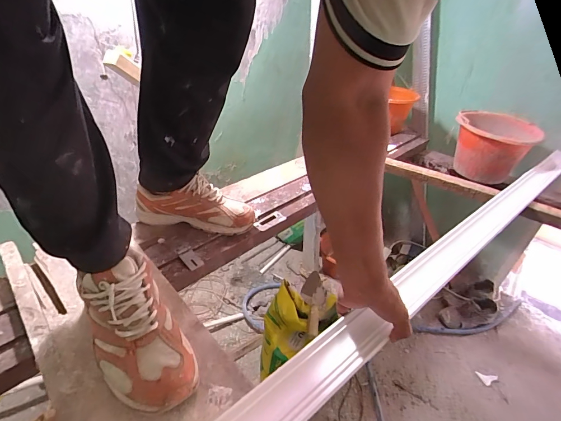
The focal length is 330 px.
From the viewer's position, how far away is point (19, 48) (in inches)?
10.91

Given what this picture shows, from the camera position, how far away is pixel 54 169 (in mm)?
339

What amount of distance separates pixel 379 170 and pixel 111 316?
379 mm

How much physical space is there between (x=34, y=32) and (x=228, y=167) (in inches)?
46.39

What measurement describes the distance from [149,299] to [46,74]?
0.288 metres

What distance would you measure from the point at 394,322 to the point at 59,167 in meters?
0.469

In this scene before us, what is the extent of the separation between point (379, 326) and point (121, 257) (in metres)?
0.384

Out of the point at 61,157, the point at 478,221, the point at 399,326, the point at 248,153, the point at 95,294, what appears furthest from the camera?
the point at 248,153

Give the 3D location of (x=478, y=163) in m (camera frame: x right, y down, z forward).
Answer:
(0.732, -0.175, 1.226)

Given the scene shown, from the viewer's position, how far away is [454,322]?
151.4 cm

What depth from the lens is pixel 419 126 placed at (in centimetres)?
153.0

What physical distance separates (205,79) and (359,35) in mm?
321

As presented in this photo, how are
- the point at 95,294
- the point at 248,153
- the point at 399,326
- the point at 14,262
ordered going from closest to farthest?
the point at 95,294 < the point at 399,326 < the point at 14,262 < the point at 248,153

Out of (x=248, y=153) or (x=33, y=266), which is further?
(x=248, y=153)

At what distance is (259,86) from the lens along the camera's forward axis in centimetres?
141.6

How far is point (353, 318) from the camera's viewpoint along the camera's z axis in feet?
1.716

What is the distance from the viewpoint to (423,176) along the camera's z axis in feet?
3.410

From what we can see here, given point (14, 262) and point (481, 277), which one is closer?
point (14, 262)

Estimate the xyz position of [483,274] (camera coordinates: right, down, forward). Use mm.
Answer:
(1039, 325, 1696)

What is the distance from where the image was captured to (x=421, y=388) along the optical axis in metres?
1.257

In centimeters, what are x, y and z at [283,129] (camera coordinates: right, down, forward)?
(1.3, -40.6, 164.9)

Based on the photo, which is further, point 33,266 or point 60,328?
point 33,266

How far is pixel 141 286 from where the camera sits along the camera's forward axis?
0.452 metres
